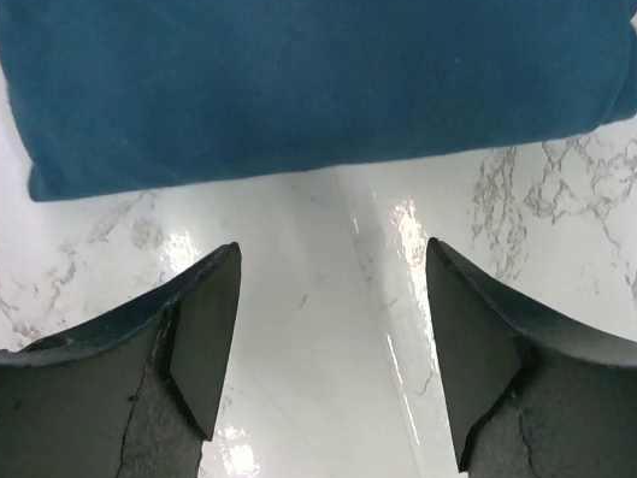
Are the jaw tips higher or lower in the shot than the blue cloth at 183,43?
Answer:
Lower.
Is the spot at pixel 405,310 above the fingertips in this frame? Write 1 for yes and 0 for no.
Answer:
0.
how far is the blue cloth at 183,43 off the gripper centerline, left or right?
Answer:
Left 4.9cm.
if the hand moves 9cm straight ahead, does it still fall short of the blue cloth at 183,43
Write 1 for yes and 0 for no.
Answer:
0
